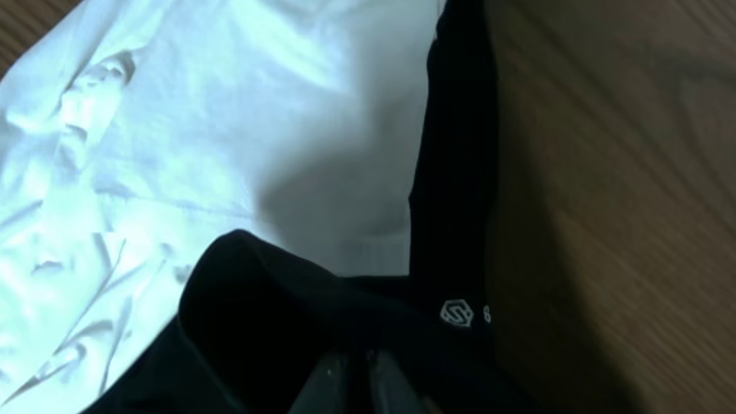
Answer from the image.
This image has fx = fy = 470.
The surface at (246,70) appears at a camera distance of 9.2 inches.
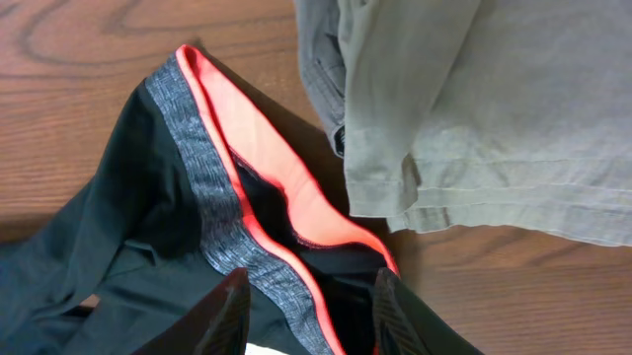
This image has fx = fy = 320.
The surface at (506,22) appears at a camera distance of 6.8 inches.
